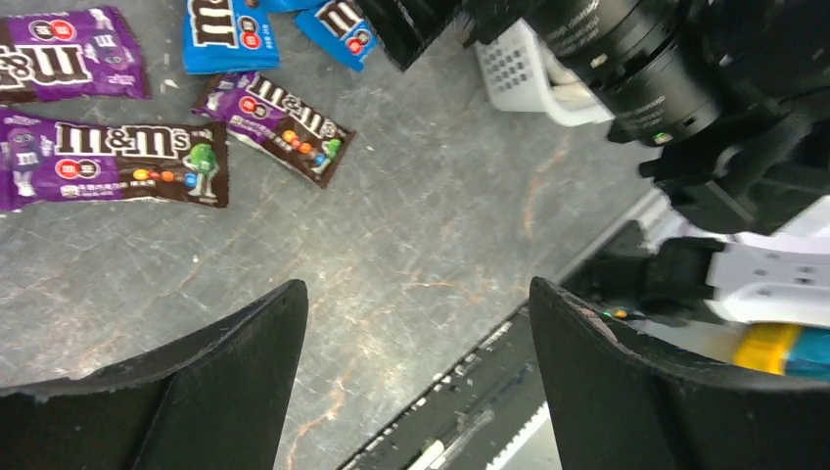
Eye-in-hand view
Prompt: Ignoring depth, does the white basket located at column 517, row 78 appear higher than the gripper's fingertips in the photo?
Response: Yes.

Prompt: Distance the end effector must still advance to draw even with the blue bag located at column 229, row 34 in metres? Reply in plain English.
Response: Something like 0.217 m.

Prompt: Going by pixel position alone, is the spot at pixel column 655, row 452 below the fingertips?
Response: Yes.

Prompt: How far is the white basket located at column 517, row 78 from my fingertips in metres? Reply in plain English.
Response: Looks like 0.285 m.

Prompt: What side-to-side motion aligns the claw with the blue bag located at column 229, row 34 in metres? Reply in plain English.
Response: 0.131 m to the left, approximately.

